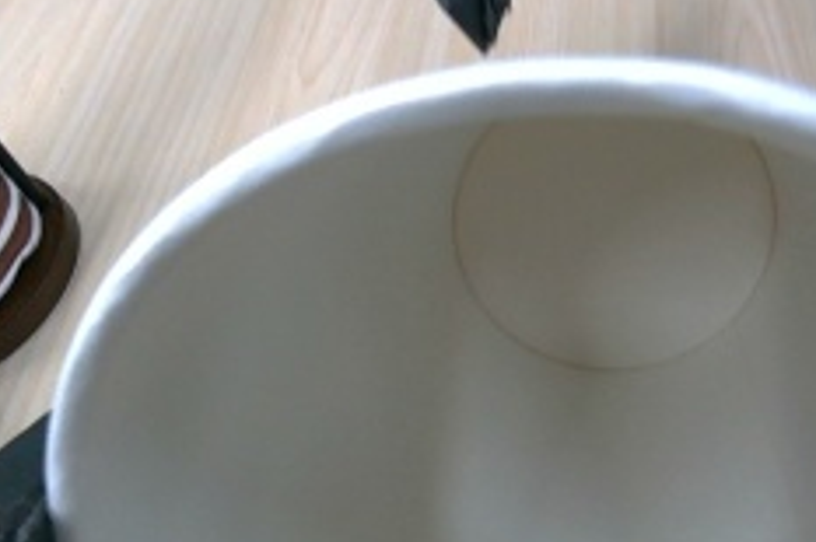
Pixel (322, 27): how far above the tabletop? 0 mm
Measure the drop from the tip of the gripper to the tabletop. 114 mm
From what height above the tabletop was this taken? 215 mm
